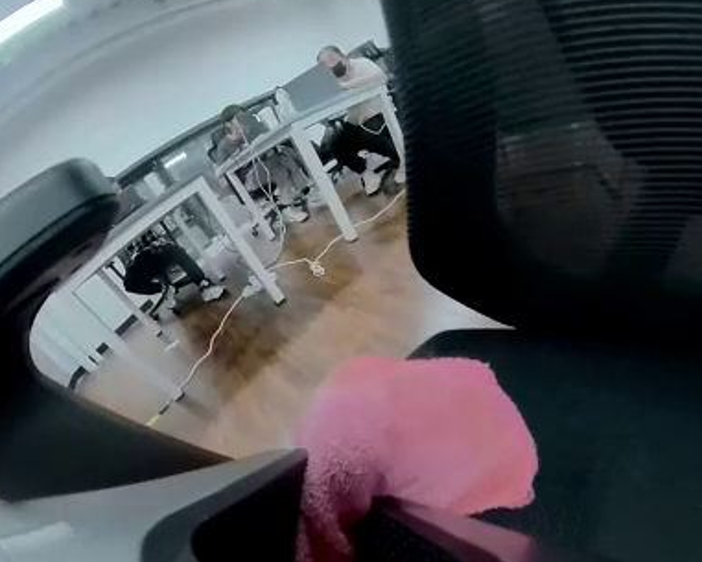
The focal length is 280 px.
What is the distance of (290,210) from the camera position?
253.3cm

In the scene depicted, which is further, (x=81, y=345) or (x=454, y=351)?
(x=81, y=345)

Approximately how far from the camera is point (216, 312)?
5.491 ft

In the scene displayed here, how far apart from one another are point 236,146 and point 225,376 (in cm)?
202.4

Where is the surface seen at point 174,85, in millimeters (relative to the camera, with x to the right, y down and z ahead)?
(-1819, -2155, 2396)

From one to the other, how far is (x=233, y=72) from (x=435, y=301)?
345.6 cm

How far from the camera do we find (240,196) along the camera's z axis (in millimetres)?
2313

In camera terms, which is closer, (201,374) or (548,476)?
(548,476)

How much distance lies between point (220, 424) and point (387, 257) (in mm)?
1023

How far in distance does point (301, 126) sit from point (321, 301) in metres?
0.881

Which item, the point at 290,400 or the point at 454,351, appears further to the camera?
the point at 290,400

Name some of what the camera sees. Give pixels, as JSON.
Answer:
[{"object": "pink cloth", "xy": [419, 430]}]

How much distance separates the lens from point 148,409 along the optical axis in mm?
1132

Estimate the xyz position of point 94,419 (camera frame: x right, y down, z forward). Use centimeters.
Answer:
(-9.9, 5.0, 7.4)

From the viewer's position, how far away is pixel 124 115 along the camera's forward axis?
7.140 feet

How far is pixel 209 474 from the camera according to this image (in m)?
0.059

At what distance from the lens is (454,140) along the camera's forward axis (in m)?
0.127

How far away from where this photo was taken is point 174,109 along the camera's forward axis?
248.0 centimetres
